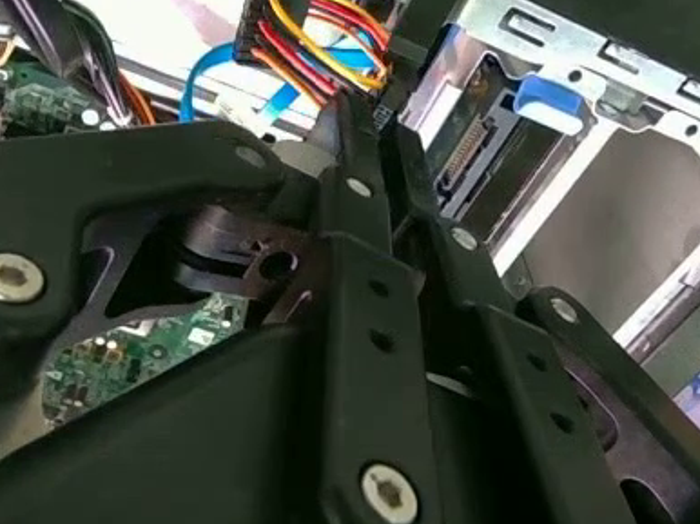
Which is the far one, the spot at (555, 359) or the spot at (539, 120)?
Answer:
the spot at (539, 120)
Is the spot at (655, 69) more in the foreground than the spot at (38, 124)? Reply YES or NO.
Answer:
YES
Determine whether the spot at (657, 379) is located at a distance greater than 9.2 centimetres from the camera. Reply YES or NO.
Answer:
YES
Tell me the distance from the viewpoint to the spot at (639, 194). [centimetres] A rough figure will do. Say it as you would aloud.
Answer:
twenty-six centimetres
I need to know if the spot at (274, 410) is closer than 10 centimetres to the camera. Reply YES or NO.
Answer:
YES
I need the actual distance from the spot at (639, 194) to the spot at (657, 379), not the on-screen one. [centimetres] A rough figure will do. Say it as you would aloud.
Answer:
seven centimetres
